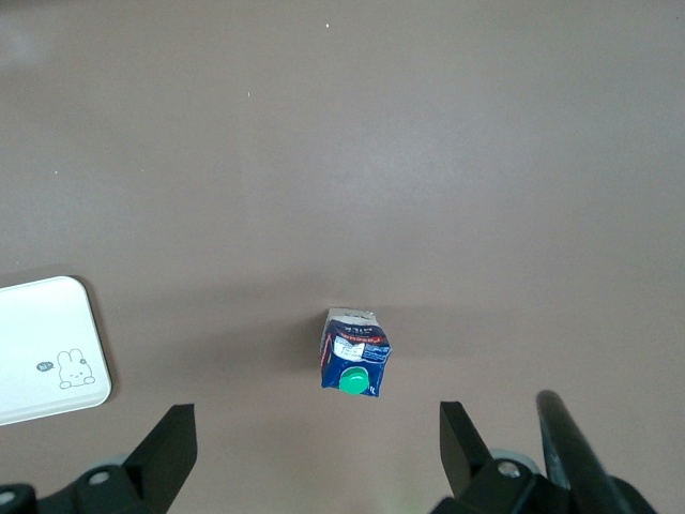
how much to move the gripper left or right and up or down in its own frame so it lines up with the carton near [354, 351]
2.5 cm right; 8.1 cm down
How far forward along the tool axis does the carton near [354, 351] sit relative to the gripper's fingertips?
30.0 cm
